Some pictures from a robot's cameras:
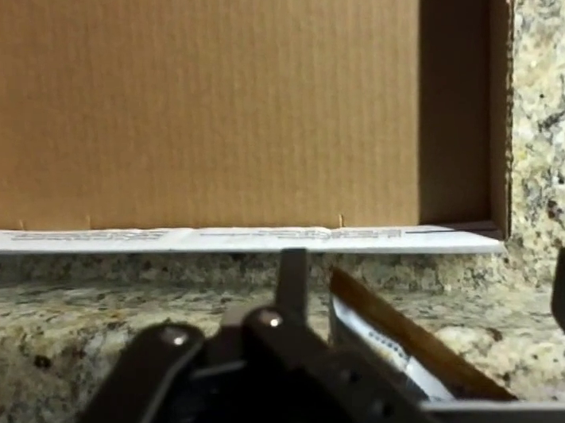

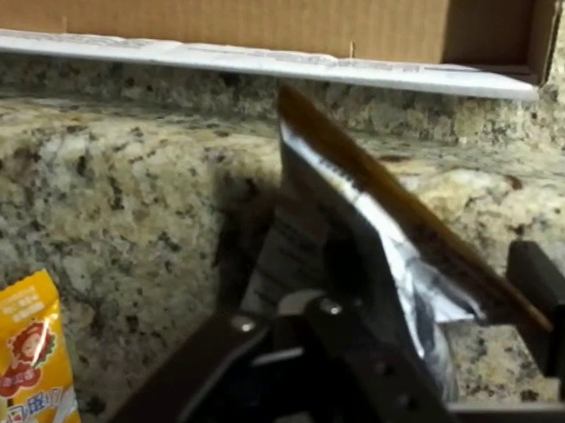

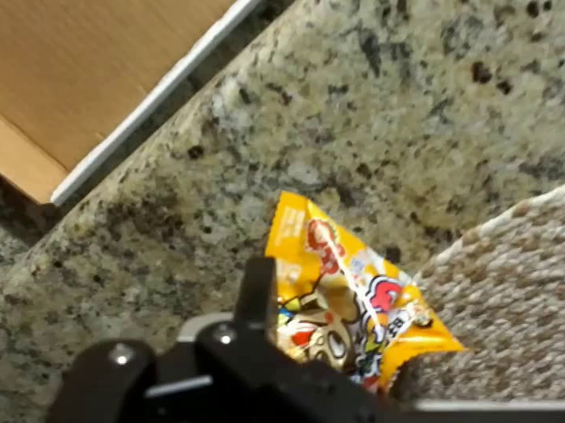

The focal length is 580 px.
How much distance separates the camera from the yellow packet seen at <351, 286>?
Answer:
241 mm.
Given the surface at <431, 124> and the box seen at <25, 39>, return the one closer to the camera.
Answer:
The surface at <431, 124>.
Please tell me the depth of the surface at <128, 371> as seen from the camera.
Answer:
104 mm.
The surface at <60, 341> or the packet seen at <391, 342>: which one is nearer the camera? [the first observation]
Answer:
The packet seen at <391, 342>.
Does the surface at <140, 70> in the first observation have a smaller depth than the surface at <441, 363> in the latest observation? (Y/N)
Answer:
N.
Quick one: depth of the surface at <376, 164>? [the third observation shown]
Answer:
254 mm.
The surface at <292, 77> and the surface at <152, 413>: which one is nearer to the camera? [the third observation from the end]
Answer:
The surface at <152, 413>.
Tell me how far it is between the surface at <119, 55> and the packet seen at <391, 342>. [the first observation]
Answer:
243 mm.
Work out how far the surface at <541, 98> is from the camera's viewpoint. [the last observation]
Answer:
233 mm.
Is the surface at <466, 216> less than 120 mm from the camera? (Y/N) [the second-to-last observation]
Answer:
N.
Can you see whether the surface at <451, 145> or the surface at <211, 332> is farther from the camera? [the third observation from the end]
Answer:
The surface at <451, 145>.
